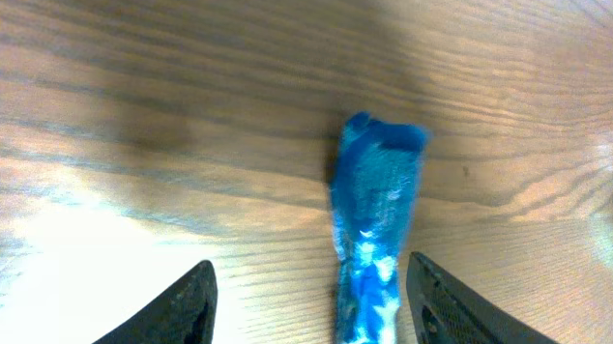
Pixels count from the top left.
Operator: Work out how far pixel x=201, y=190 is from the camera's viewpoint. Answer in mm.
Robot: Somewhere near 146 mm.
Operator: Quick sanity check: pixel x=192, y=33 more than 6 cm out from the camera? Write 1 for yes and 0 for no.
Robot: 1
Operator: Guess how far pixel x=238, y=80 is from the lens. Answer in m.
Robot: 0.149 m or so.
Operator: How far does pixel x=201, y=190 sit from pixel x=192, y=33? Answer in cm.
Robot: I get 7.1 cm.
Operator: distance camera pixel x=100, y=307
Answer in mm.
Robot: Pixel x=100, y=307 sits about 132 mm away.
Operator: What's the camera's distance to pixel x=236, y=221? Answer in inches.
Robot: Pixel x=236, y=221 sits about 6.1 in away.
